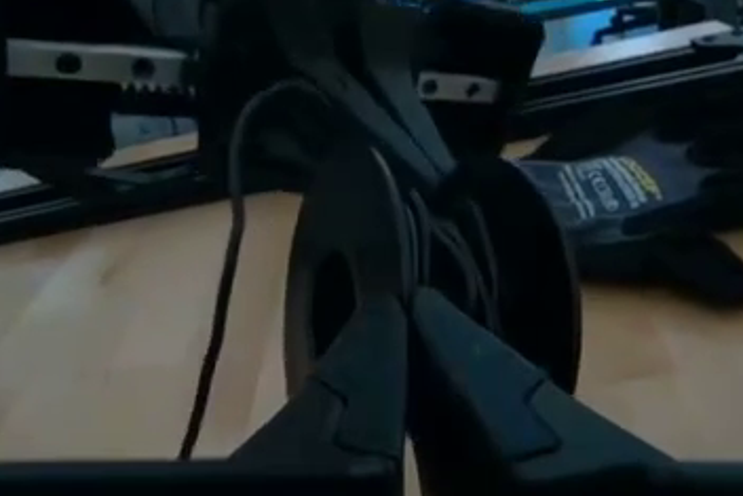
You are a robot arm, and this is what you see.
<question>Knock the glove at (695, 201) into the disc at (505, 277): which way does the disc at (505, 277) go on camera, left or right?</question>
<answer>left</answer>
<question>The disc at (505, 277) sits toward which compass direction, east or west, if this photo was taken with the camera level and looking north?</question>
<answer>east</answer>
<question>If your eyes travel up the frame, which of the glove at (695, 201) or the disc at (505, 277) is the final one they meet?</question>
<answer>the glove</answer>
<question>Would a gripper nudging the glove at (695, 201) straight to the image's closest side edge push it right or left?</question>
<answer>right</answer>
